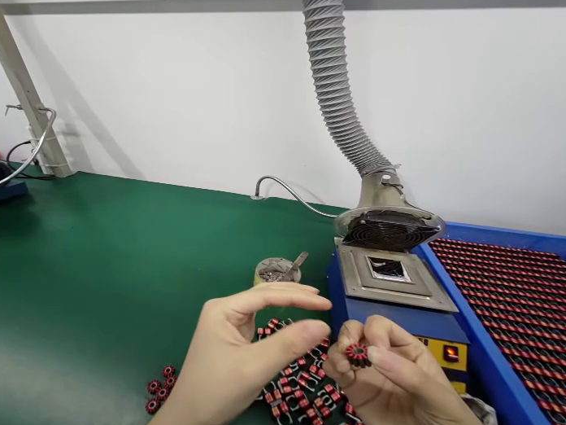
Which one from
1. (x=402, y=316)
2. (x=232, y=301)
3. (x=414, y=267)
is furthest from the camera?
(x=414, y=267)

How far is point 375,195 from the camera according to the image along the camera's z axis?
1.775ft

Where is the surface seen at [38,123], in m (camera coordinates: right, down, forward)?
(-0.791, -0.381, 0.686)

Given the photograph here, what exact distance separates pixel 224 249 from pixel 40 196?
685 mm

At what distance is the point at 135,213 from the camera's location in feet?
2.910

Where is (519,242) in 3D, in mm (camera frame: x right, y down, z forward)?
(559, 90, 712)

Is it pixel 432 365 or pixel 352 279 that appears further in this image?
pixel 352 279

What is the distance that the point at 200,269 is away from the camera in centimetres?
84.8

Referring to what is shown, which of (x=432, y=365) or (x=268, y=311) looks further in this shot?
(x=268, y=311)

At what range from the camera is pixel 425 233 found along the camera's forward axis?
1.542 ft

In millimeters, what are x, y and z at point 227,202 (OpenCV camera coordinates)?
(-197, -50, 879)

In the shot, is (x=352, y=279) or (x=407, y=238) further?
(x=407, y=238)

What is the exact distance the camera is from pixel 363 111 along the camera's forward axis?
64.8 cm

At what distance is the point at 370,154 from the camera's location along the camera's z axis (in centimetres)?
58.0

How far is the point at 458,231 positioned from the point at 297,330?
26.91 inches

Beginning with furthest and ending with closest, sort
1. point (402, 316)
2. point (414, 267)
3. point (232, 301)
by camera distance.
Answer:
1. point (414, 267)
2. point (402, 316)
3. point (232, 301)

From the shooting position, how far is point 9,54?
525mm

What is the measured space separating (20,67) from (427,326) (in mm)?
1194

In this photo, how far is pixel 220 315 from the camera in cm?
16.9

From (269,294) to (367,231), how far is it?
1.117ft

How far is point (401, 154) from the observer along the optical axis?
0.727 m

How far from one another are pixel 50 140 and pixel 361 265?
3.470 feet

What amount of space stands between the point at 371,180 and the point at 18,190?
1.016 m
